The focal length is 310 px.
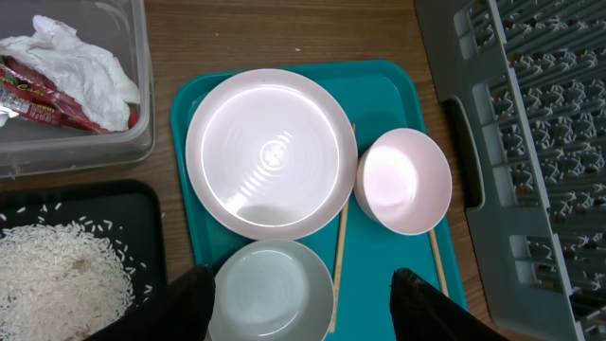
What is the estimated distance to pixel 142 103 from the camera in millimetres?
216

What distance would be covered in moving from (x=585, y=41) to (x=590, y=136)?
153mm

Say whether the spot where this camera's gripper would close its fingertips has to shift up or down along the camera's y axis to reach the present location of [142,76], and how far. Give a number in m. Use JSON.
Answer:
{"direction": "up", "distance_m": 0.102}

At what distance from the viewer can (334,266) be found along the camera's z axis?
0.350 meters

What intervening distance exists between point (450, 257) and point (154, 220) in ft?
1.153

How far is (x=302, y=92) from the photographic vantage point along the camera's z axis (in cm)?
35.0

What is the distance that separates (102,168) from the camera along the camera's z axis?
0.965 feet

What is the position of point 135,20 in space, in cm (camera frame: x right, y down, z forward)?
(-12.2, -11.0, 22.1)

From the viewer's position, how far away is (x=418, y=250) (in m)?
0.390

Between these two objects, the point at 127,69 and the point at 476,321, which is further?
the point at 127,69

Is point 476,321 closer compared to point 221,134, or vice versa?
point 476,321

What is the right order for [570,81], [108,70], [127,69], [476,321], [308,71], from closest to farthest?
[476,321] < [108,70] < [127,69] < [308,71] < [570,81]

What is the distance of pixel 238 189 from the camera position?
328 mm

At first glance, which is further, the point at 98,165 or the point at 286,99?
the point at 286,99

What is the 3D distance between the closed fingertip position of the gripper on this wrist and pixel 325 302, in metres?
0.231

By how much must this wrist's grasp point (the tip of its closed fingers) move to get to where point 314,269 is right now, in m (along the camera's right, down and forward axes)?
(0.012, 0.066, 0.218)

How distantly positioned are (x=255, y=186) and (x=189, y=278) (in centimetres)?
25.6

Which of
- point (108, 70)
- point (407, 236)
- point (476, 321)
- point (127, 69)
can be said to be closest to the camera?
point (476, 321)

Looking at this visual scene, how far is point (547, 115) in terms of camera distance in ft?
1.524

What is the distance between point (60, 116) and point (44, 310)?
0.548 ft

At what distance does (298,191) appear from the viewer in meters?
0.349

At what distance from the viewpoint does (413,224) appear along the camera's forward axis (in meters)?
0.360

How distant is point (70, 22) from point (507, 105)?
18.69 inches

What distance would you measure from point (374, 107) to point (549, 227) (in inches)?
9.35

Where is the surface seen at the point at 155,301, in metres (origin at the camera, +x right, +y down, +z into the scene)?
(-0.033, 0.029, 0.068)

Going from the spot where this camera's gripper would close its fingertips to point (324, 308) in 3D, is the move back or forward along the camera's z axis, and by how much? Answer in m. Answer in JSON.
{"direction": "forward", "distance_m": 0.208}

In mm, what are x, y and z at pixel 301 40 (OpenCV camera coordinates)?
(-3, -162, 379)
